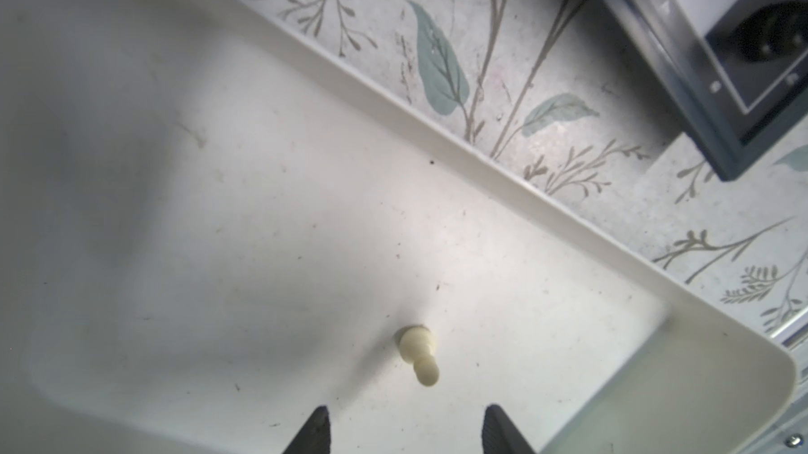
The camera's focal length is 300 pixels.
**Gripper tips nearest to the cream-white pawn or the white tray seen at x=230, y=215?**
The hand is nearer to either the cream-white pawn or the white tray, and that one is the cream-white pawn.

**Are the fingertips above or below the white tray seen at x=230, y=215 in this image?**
In the image, the fingertips are below the white tray seen at x=230, y=215.

